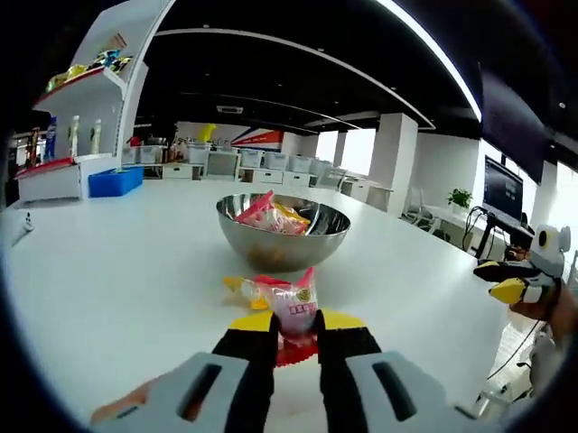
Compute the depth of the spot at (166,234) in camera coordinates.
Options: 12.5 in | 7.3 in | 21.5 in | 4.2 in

12.5 in

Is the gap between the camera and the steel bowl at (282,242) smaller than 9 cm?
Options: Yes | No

No

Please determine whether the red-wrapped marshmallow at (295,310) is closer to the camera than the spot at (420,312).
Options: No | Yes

Yes

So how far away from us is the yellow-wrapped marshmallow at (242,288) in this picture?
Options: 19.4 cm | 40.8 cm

19.4 cm

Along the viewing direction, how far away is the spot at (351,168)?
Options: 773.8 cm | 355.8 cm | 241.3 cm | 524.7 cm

524.7 cm

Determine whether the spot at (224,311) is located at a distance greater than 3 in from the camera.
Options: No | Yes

Yes

